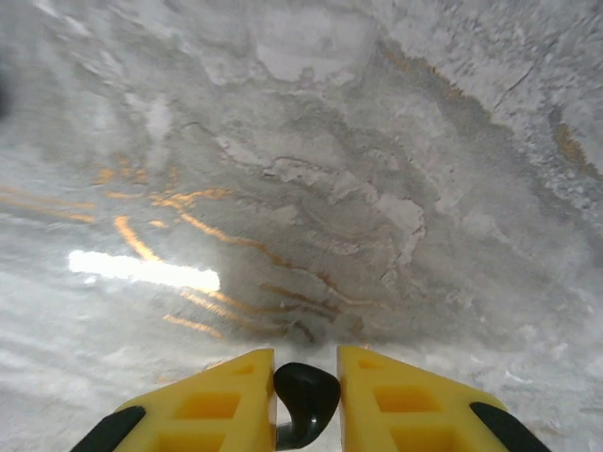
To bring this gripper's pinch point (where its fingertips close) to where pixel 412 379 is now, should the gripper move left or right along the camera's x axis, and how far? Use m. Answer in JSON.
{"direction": "right", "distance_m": 0.021}

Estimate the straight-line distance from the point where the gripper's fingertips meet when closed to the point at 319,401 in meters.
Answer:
0.009

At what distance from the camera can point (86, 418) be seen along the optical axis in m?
0.113

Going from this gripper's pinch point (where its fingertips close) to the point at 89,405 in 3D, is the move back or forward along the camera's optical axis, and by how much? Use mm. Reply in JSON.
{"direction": "forward", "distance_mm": 18}

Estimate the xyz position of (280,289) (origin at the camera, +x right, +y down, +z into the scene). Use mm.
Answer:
(-6, 17, 97)

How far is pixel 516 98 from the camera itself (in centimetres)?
8.0

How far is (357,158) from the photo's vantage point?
85 mm

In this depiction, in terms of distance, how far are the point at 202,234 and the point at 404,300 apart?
0.181ft

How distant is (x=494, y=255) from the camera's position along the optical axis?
9.2 centimetres

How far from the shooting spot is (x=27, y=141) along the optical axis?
0.276 ft

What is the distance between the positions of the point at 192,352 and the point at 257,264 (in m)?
0.034

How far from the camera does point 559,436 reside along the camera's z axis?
0.372 feet

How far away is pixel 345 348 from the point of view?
8.8 cm

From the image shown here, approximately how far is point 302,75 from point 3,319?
0.341 ft

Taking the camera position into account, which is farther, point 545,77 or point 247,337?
point 247,337

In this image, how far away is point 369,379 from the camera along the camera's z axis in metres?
0.073

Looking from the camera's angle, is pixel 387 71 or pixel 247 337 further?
pixel 247 337

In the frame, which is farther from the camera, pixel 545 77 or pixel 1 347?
pixel 1 347

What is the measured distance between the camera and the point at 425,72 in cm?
7.8

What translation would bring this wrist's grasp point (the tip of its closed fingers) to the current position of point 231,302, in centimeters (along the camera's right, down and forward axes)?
(-2.0, -1.5, 0.5)

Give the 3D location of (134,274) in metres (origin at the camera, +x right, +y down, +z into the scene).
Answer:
(-0.044, 0.013, 0.096)

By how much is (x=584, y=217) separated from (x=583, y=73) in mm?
34

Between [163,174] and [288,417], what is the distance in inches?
2.95

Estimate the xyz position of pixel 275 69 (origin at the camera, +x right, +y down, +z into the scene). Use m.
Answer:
(-0.006, -0.034, 0.078)

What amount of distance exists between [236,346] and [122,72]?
0.074 meters
